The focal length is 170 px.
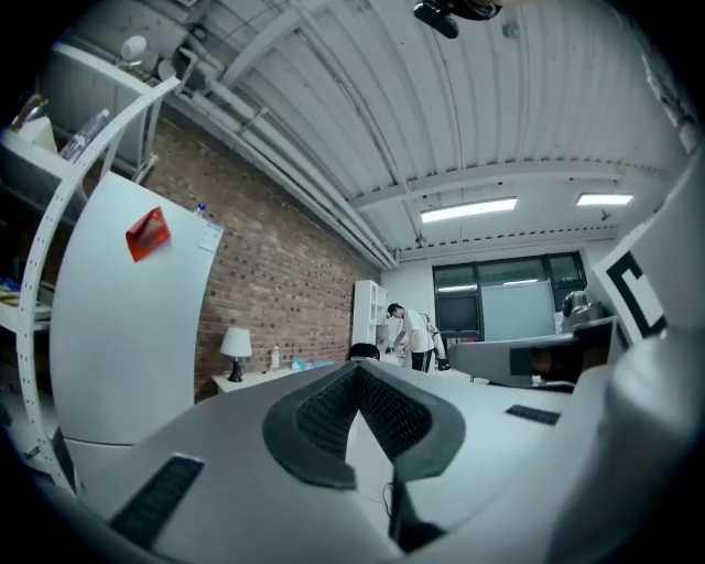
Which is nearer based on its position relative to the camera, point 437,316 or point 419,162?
point 419,162

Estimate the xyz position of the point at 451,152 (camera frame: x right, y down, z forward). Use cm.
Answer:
(99.6, -130.9, 131.2)

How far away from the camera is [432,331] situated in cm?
223.0

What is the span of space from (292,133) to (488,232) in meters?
3.409

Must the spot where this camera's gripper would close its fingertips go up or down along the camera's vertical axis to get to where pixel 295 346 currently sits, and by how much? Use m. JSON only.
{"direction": "down", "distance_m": 0.607}

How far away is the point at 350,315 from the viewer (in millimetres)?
2470

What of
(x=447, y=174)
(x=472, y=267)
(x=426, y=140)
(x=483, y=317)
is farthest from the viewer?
(x=472, y=267)

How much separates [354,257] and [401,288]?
4.300 ft

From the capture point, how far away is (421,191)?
1663mm

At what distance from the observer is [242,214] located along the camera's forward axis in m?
1.154

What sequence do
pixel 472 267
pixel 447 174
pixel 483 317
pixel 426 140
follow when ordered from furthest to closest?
pixel 472 267 → pixel 483 317 → pixel 447 174 → pixel 426 140

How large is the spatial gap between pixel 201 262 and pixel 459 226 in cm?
323.9

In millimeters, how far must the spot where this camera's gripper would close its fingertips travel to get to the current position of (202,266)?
670

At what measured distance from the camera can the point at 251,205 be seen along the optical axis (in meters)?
1.224

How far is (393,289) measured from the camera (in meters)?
3.461

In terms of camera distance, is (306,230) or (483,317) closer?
(306,230)

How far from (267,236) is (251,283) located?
449 mm

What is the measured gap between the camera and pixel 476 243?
2.797 metres

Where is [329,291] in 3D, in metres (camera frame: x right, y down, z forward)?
(-0.308, 0.150, 2.089)

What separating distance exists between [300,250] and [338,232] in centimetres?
86.2

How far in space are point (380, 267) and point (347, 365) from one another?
3.673 m

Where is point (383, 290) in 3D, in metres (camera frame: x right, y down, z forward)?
(0.530, 0.190, 2.916)

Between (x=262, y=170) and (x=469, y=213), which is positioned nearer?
(x=262, y=170)

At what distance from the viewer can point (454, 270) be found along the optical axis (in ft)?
10.676

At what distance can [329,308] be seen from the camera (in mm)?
2056

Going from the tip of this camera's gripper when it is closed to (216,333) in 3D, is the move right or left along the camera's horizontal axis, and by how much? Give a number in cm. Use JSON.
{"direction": "left", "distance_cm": 95.1}

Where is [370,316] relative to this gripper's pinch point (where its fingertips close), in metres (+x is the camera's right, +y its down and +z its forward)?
(0.228, 0.477, 2.213)
